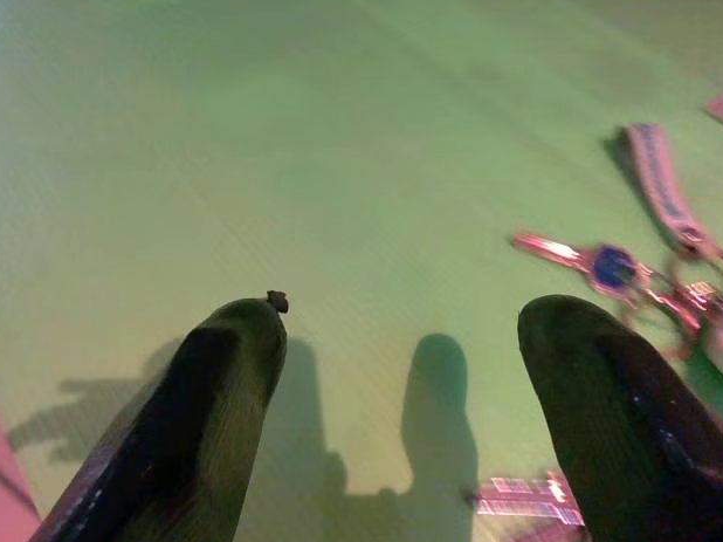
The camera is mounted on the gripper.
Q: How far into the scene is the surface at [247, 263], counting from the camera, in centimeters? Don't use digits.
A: Eighteen centimetres.
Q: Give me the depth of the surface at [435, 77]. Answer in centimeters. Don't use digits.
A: Twenty-five centimetres.
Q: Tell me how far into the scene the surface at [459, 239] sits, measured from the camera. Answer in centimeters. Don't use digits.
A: Nineteen centimetres.
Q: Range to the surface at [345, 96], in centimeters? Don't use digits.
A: Twenty-three centimetres.
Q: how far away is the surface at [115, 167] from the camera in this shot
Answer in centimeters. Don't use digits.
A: Twenty centimetres.
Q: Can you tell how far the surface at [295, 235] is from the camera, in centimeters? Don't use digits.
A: Nineteen centimetres.
